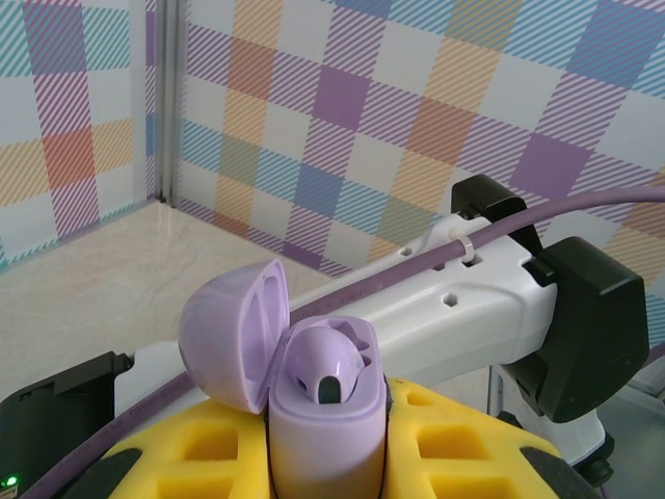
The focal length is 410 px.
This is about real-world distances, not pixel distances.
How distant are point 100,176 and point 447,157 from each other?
2.007 feet

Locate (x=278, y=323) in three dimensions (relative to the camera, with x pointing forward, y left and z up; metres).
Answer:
(0.089, 0.010, -0.016)

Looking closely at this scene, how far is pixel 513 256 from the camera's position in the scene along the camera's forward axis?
17.1 cm

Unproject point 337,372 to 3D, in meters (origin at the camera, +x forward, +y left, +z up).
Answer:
(0.064, -0.002, -0.019)

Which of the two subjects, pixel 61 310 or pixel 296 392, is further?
pixel 61 310

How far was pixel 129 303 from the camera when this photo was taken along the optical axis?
0.59 meters

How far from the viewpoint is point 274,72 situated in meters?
0.71

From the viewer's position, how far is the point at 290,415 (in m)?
0.06

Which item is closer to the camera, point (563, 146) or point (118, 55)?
point (563, 146)

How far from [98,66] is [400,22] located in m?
0.48

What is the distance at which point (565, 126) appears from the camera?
590 millimetres

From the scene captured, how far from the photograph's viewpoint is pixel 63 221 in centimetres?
69.3

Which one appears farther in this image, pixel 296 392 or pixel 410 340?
pixel 410 340

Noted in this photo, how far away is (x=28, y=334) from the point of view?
50.8 centimetres

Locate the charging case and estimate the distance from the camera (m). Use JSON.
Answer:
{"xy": [322, 416], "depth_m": 0.060}

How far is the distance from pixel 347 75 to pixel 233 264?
37.6 cm

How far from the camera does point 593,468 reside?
0.39 m

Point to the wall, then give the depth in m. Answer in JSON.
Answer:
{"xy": [343, 104], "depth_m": 0.695}

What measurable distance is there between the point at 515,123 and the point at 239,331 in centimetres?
65.8
